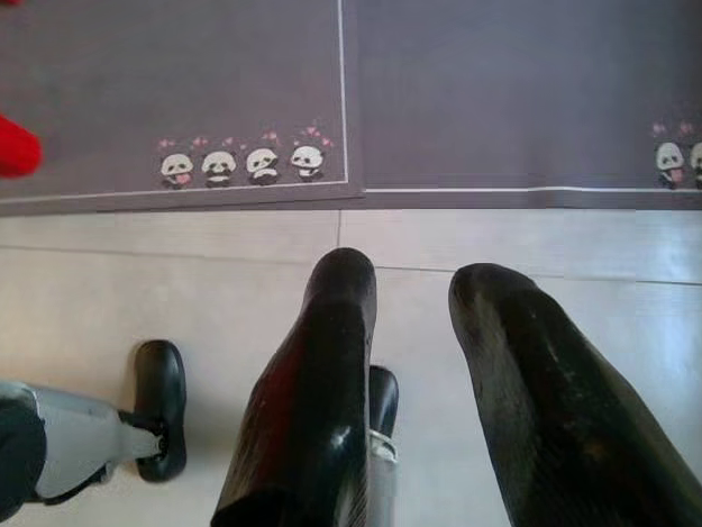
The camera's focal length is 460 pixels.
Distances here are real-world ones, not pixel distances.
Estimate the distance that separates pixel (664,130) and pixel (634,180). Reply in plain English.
They're about 3.3 inches apart.
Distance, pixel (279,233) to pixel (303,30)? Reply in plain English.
Around 11.6 inches.
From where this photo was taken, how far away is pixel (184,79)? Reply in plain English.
26.2 inches.
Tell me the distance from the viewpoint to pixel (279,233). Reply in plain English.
Estimated at 25.8 inches.
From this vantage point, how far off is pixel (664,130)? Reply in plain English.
24.9 inches.
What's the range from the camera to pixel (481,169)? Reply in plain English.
About 25.0 inches from the camera.
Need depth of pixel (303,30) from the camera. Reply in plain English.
About 25.7 inches.
